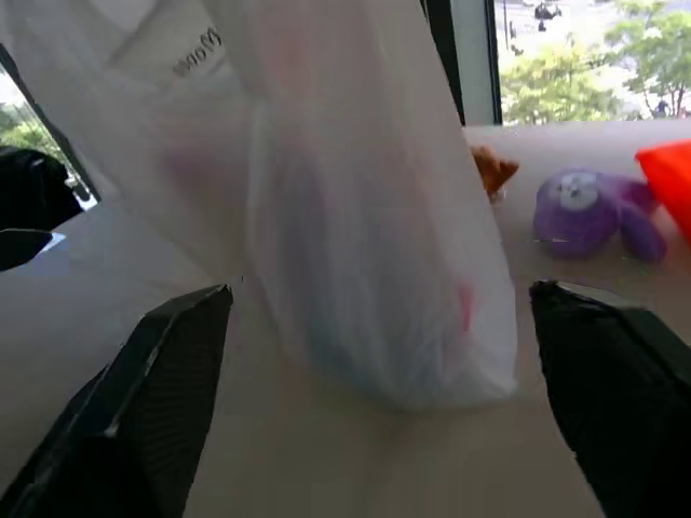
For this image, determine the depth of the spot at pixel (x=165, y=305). 8.4 cm
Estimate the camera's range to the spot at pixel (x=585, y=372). 7.5 cm
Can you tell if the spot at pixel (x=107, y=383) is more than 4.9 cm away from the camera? yep
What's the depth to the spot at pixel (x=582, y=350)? 7.6 cm
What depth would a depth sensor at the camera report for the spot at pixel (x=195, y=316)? 8.2 cm
